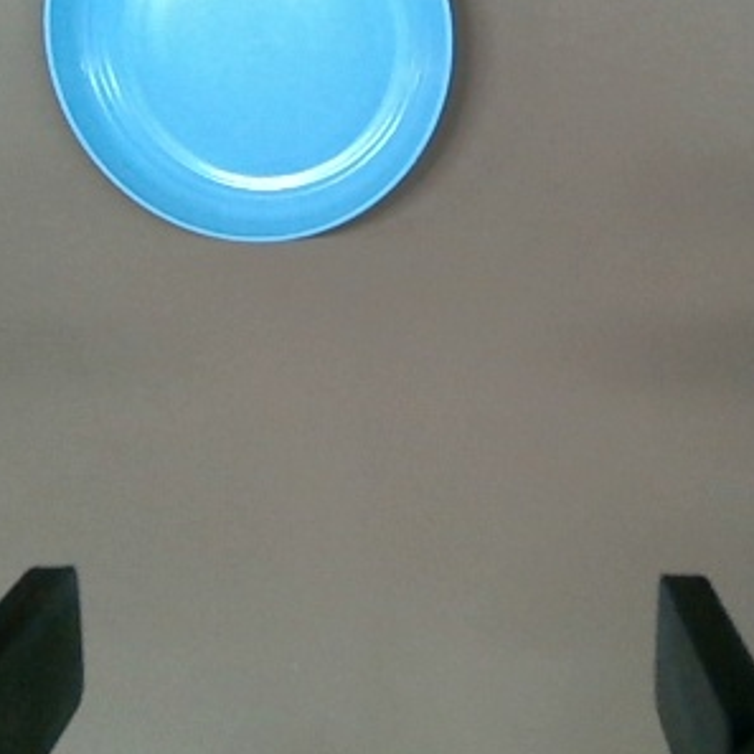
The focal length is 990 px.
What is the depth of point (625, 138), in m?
0.50
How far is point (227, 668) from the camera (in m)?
0.59
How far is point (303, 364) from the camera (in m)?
0.54
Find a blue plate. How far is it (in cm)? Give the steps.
Location: (252, 21)
Edge pixels: (46, 31), (450, 31)
Apparent span = 450 - 46 = 404 px
Real span ~ 19.9 cm
Distance = focal length * real span / apparent span = 990 * 19.9 / 404 = 48.8 cm
